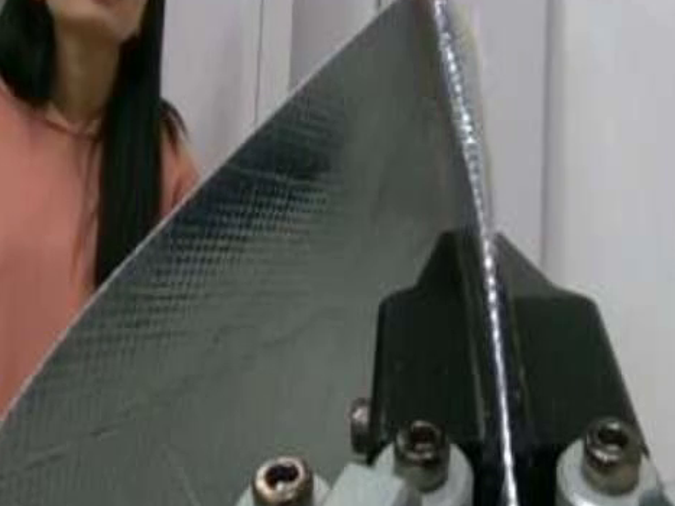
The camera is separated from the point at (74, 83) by 996 mm.
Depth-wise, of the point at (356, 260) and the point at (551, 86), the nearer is the point at (356, 260).
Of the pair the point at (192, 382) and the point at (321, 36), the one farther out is the point at (321, 36).
